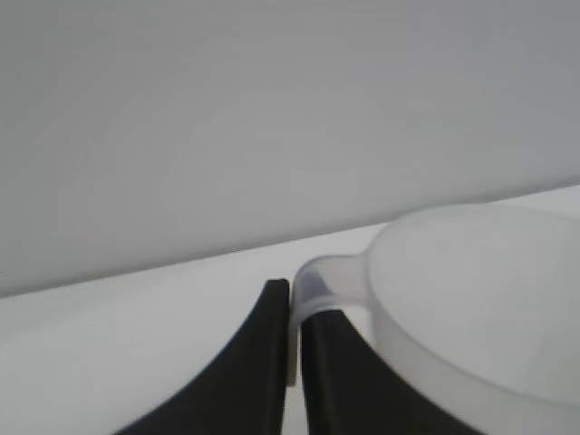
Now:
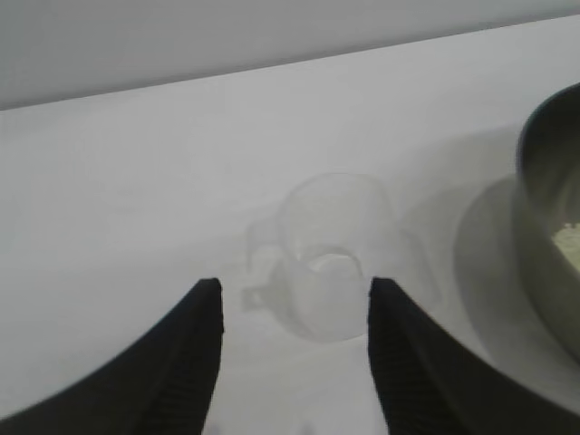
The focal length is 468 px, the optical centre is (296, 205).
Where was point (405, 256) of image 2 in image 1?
out of view
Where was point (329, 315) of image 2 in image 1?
out of view
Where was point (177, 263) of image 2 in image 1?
out of view
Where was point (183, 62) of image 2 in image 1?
[253, 236]
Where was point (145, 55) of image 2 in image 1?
[211, 232]
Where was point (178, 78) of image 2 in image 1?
[247, 254]
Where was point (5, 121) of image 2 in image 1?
[54, 311]
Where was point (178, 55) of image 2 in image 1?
[247, 230]
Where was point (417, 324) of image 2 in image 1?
on the gripper
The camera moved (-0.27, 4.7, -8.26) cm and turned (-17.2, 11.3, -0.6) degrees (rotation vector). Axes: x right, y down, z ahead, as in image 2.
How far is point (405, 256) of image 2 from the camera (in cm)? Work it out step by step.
Same point in image 1: out of view, so can't triangulate
Estimated depth ≈ 31.6 cm
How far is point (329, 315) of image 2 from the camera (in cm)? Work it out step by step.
Same point in image 1: out of view, so can't triangulate
Estimated depth ≈ 28.7 cm
